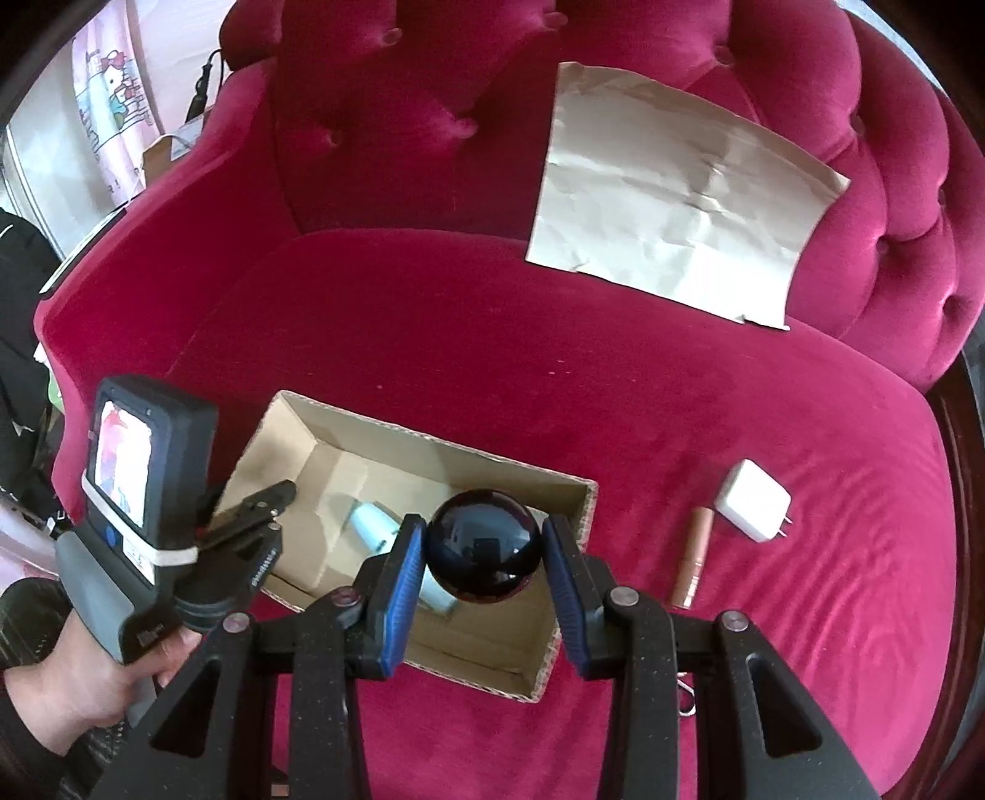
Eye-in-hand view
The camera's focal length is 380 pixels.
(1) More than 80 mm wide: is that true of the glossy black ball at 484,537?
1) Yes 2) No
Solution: 2
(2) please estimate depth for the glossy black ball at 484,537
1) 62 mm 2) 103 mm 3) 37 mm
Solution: 2
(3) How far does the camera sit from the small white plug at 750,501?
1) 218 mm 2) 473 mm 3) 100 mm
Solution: 1
